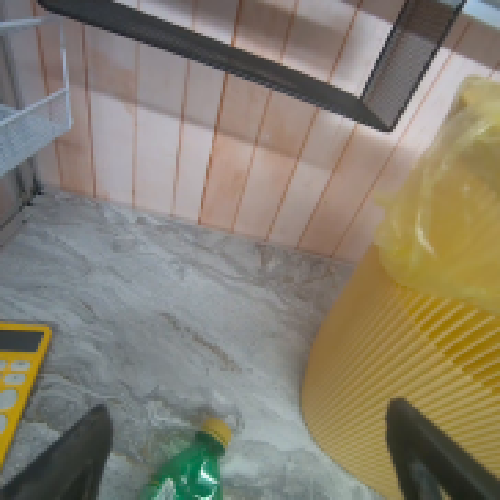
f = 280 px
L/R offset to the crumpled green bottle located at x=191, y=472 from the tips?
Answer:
Best guess: 4.7 cm left.
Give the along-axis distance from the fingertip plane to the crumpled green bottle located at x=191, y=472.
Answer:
7.5 cm in the pointing direction.
